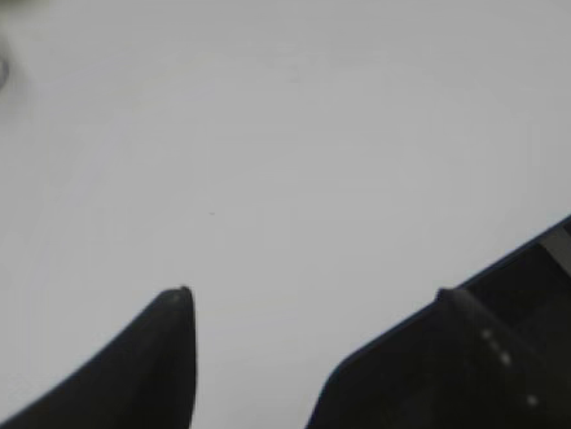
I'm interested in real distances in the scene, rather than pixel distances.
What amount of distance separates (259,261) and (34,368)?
0.13 meters

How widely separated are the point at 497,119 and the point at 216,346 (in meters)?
0.25

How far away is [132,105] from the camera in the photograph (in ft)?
1.44

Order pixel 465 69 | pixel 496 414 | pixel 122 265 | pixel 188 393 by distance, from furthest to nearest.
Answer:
pixel 465 69 > pixel 122 265 > pixel 188 393 > pixel 496 414

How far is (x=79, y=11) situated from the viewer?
48.8 cm

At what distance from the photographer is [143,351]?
9.4 centimetres

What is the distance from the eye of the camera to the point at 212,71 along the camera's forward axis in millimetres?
457

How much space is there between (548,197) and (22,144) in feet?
1.12

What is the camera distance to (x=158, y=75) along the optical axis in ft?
1.49

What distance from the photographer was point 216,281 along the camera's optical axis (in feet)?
1.22

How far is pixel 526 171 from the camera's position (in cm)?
41.7

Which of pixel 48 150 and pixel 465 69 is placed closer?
pixel 48 150

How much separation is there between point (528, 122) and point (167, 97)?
0.25 metres

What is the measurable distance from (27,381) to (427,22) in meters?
0.37

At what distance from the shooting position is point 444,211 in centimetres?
39.9

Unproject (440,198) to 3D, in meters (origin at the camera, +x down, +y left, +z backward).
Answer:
(-0.010, -0.099, -0.404)

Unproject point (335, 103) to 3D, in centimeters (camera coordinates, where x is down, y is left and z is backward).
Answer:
(-7.9, -3.6, -44.4)

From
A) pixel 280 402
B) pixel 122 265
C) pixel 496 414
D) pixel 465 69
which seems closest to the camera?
pixel 496 414

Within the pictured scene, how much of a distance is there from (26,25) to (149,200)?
19.1 centimetres

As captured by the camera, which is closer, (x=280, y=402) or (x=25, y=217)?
(x=280, y=402)

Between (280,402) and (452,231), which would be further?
(452,231)

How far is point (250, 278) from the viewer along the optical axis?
1.226 ft

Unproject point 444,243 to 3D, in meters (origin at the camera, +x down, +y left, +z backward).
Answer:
(0.017, -0.097, -0.388)
